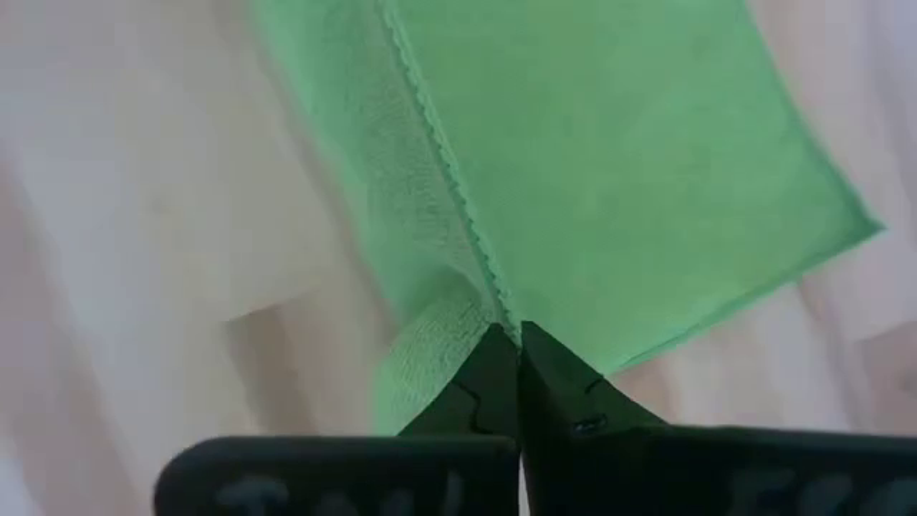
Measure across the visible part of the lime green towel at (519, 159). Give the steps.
Actual size ~ 19.1 cm
Edges: (353, 210), (778, 81)
Size in the image = sqrt((778 - 353)**2 + (210 - 81)**2) = 444 px
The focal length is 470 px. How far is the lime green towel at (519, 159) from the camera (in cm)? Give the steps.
Distance = focal length * actual size / size in the image = 470 * 19.1 / 444 = 20.2 cm
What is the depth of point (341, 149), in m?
0.186
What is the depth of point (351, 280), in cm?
19.0
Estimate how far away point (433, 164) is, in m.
0.186
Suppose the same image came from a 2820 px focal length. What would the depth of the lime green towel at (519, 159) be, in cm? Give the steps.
Distance = focal length * actual size / size in the image = 2820 * 19.1 / 444 = 121.3 cm
